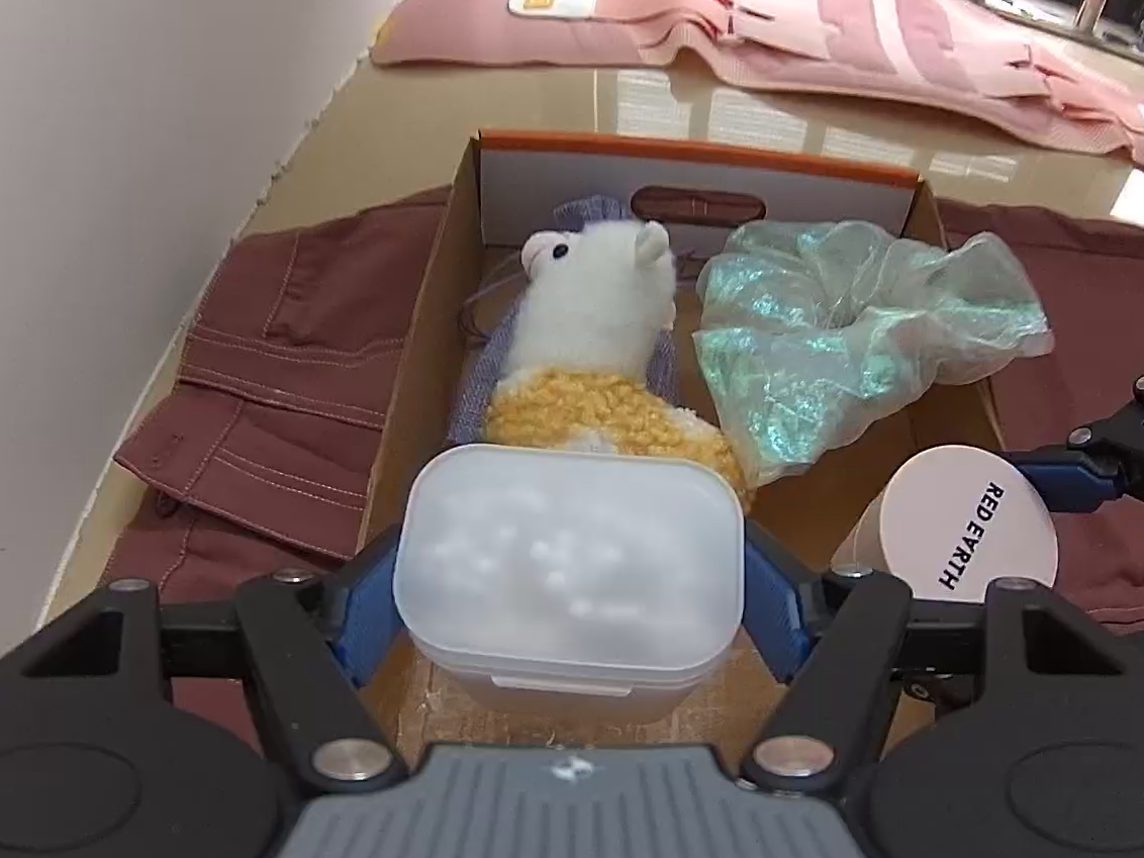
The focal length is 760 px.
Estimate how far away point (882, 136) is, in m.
0.480
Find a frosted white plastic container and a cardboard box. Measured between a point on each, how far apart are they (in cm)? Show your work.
Frosted white plastic container: pixel (567, 582), depth ≈ 12.4 cm
Cardboard box: pixel (510, 181), depth ≈ 36.4 cm
Difference in the image plane ≈ 12.7 cm
Depth difference = 36.4 - 12.4 = 24.0 cm
Distance = √(difference in the image plane² + depth difference²) = √(12.7² + 24.0²) = 27.2 cm
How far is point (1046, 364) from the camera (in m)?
0.356
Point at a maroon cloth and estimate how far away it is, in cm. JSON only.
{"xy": [1134, 304], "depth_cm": 38.5}
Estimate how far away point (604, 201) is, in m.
0.353
